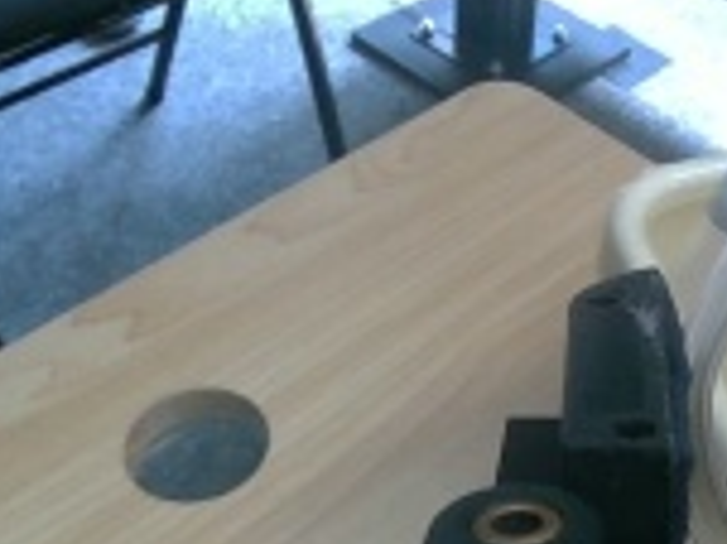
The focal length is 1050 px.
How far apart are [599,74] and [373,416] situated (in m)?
1.224

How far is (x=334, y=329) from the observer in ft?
1.411

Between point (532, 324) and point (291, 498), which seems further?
point (532, 324)

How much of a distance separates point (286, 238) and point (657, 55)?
4.028 feet

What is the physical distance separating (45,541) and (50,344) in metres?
0.087

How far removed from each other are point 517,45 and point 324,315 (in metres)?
1.160

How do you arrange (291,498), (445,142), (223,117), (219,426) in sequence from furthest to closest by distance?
(223,117)
(445,142)
(219,426)
(291,498)

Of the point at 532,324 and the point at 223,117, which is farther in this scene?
the point at 223,117

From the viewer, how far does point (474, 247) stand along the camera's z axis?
0.460 m

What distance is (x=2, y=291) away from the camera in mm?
1277

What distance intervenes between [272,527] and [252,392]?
2.35 inches

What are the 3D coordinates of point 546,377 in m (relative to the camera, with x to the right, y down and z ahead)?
(0.072, 0.042, 0.407)

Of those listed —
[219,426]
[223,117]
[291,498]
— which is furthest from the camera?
[223,117]

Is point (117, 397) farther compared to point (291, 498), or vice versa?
point (117, 397)

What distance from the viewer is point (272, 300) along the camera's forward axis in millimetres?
443

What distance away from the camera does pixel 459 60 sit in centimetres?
155.1

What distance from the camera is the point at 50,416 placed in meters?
0.408

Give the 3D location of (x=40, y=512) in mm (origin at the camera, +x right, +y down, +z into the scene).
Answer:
(-105, 82, 380)

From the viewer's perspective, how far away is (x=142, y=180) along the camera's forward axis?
1397mm

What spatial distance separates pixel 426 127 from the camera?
20.38 inches

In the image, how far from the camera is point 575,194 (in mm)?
481

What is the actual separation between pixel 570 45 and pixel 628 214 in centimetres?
137.3

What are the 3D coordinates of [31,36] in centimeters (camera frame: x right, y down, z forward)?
(-25.2, -18.4, 91.5)
